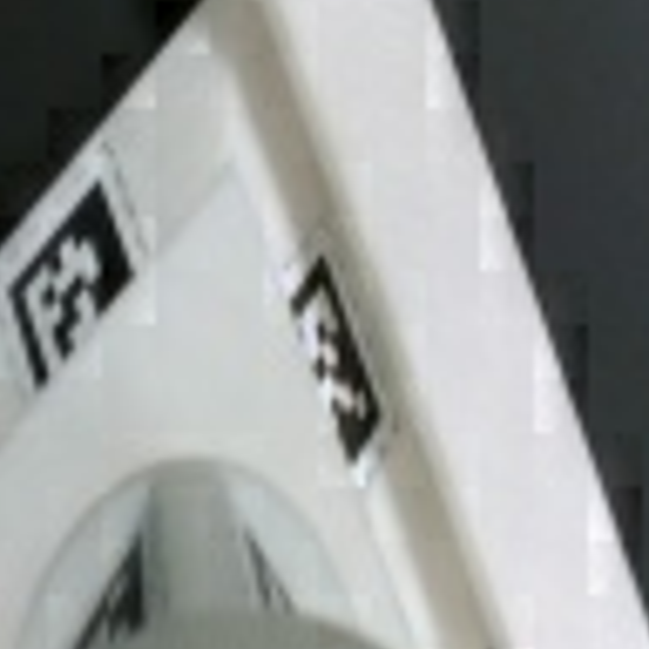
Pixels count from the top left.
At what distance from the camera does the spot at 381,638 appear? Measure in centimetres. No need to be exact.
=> 14 centimetres or so.
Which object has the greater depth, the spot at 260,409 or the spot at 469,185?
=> It's the spot at 469,185.
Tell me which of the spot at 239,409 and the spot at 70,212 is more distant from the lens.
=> The spot at 70,212, it's more distant.
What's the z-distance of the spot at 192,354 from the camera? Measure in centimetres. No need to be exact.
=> I'd say 14 centimetres.
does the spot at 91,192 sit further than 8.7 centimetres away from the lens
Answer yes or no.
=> Yes.
